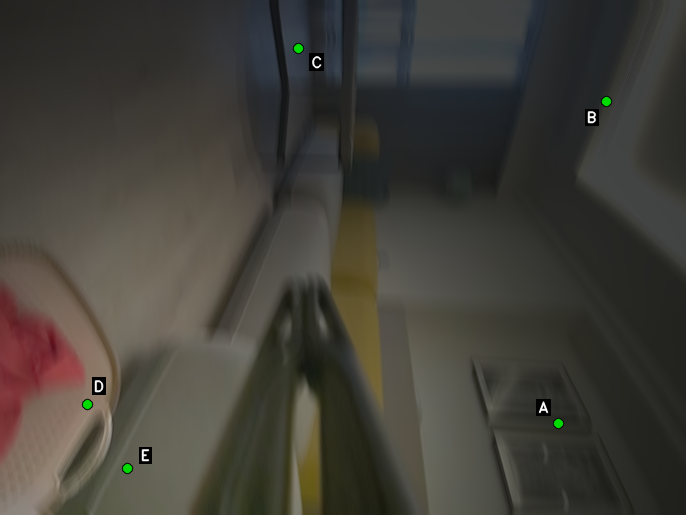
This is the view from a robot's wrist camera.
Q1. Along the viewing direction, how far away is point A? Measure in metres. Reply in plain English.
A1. Judging by eye, point A is 2.40 m from the camera.

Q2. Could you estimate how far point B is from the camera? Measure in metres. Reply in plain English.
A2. From the lens, point B is about 2.82 m away.

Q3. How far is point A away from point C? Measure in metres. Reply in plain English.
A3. The distance separating point A and point C is roughly 3.28 m.

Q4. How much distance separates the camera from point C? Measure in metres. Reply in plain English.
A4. The camera is separated from point C by 2.66 m.

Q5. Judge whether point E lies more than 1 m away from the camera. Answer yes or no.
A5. no

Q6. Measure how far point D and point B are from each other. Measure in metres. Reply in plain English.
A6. Straight-line distance, point D to point B: 3.69 m.

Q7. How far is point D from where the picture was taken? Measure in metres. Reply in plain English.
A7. Point D has a depth from the camera of 0.47 m.

